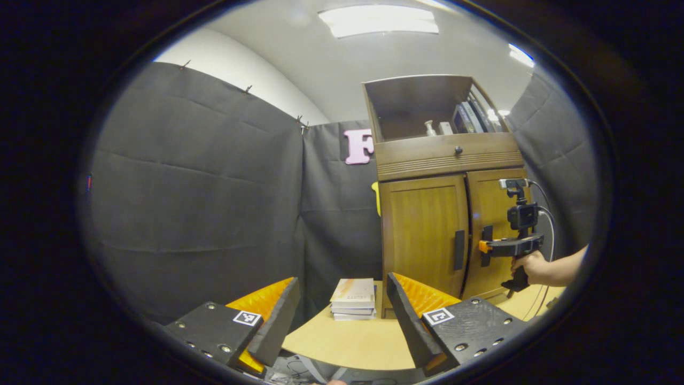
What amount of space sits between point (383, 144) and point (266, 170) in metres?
0.850

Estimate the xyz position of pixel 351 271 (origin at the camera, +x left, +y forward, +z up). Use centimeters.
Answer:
(-6.8, 111.0, -62.5)

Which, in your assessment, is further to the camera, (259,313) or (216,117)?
(216,117)

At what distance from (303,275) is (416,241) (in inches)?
38.16

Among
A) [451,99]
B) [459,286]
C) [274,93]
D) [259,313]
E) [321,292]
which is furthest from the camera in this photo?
[274,93]

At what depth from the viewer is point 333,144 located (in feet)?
4.514

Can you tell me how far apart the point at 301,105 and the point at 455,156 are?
2.081m

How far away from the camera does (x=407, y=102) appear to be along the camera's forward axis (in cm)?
81.7

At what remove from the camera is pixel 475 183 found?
0.396 meters

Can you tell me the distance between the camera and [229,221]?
79.3 centimetres

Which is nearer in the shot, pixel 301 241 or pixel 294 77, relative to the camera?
pixel 301 241

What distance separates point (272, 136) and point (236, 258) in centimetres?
100.9

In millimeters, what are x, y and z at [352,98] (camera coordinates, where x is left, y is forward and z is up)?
(-164, 2258, 1700)

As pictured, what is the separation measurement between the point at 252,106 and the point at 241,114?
16.1 centimetres

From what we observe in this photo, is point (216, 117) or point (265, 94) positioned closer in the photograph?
point (216, 117)

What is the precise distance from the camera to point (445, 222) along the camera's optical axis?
426 mm

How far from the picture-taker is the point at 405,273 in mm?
451

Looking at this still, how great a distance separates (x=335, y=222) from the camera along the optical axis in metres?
1.201

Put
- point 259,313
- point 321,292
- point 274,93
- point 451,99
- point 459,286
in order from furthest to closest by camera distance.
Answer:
point 274,93 → point 321,292 → point 451,99 → point 459,286 → point 259,313

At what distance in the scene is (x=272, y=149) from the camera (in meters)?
1.160

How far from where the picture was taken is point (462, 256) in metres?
0.374

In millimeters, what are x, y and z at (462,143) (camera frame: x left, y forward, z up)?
(-385, 424, 188)

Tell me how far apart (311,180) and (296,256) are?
0.660m
